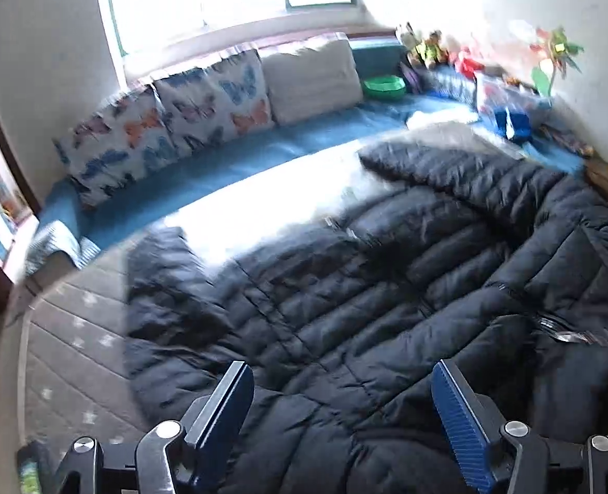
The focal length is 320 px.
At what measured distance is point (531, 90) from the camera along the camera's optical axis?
1.275m

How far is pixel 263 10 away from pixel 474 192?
2519 millimetres

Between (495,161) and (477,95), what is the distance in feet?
5.051

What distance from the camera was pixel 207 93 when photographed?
1574 mm

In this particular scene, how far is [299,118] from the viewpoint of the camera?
1.828 metres

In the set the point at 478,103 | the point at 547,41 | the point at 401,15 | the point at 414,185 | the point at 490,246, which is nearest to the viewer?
the point at 490,246

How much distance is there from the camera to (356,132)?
163.7cm

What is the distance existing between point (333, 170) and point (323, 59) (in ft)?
4.755

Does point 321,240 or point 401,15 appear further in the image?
point 401,15

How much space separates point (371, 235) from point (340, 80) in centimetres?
168.2

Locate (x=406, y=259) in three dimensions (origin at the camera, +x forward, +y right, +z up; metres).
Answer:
(0.401, 0.132, -0.016)

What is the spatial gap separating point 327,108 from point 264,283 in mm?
1702

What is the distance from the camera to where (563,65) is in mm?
1048

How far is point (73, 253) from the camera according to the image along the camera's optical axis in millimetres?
1110

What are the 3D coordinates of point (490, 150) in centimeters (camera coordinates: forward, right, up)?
(66.2, 44.5, 25.0)

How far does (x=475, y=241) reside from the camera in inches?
15.56

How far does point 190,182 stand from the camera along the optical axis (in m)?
1.517

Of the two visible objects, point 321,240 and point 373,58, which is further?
point 373,58

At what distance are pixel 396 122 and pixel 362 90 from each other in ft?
1.250

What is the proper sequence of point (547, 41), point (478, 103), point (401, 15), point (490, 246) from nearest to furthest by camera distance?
point (490, 246) → point (547, 41) → point (478, 103) → point (401, 15)

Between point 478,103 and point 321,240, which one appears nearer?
point 321,240

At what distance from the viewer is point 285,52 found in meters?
1.575

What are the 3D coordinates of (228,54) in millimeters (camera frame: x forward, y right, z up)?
(1501, -436, 1067)
